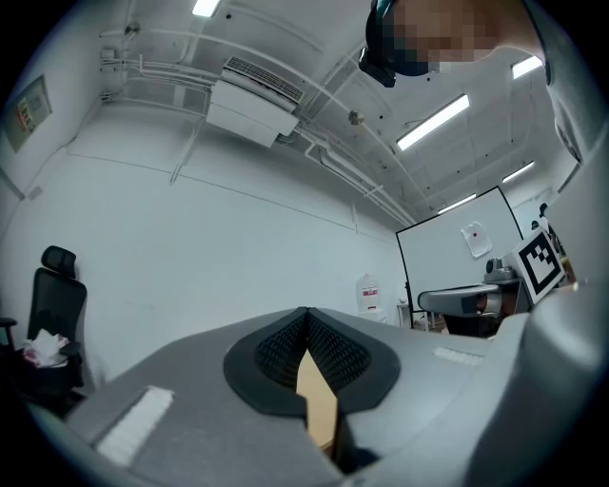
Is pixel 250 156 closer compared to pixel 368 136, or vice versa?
pixel 250 156

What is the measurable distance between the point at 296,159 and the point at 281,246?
1.483 metres

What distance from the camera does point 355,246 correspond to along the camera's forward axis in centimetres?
214.0

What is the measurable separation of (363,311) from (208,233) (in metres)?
1.894

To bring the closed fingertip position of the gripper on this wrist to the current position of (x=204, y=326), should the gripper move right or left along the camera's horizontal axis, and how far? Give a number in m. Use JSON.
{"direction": "left", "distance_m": 0.713}

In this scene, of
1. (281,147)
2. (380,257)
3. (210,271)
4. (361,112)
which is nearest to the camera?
(210,271)

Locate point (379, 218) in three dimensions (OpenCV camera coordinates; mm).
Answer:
(1741, -536, 3132)

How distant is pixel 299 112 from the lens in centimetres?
137.0

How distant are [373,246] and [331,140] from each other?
74.83 inches

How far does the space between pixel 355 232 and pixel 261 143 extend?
1.865 m

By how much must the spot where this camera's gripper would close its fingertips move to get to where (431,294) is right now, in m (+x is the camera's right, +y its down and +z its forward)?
(0.148, 0.012, 0.027)

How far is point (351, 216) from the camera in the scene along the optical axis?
2375 mm

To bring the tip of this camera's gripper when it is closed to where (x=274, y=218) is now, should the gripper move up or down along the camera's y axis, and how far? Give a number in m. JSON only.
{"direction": "up", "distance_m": 0.291}

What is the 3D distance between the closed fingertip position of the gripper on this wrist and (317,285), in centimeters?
144.5

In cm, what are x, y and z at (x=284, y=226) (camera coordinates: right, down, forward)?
(-21.1, -15.1, 150.6)

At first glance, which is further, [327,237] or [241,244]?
[327,237]

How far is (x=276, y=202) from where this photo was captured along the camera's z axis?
1.544 m

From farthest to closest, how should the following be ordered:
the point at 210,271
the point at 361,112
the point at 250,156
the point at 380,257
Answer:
the point at 380,257
the point at 250,156
the point at 361,112
the point at 210,271

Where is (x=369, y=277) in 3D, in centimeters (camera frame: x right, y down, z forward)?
(86.6, 48.6, 179.8)

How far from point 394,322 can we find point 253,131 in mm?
3581

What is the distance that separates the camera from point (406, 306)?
2294mm

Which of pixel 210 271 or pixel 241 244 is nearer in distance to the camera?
pixel 210 271

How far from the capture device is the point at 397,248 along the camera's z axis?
324.1cm

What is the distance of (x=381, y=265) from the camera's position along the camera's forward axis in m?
2.441

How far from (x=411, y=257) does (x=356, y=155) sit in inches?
68.40

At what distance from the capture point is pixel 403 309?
240.3 centimetres

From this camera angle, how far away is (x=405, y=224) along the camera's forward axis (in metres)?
3.267
